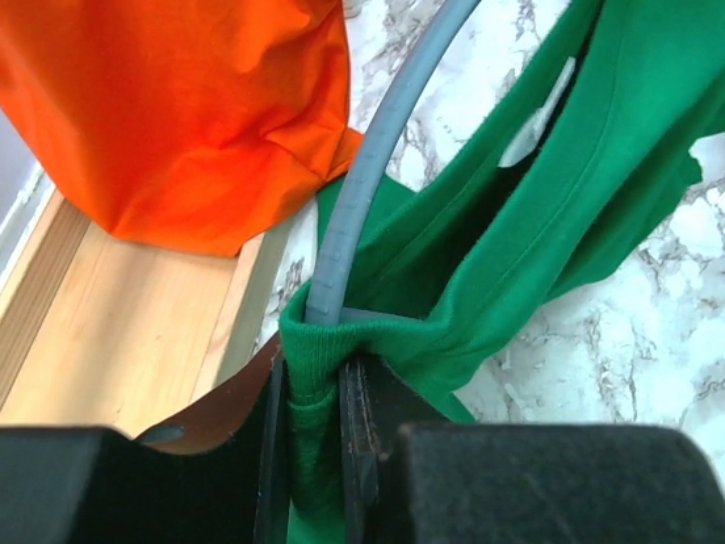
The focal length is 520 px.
Note to self: check how much farther point (681, 339) is from the camera than point (398, 383). -> 0.323m
Note to self: check how much farther point (13, 3) is from the camera than point (181, 429). -> 0.267m
Note to self: check how much farther point (41, 251) is from the camera than point (326, 267). -> 0.377m
Depth estimate for point (381, 120), please. -> 0.115m
Estimate the real-world distance between point (181, 429) and point (398, 383). -> 0.041m
Calculate the distance from point (13, 3) to point (41, 251). -> 0.234m
Measure point (681, 339) to point (381, 120), straight line. -> 0.408m
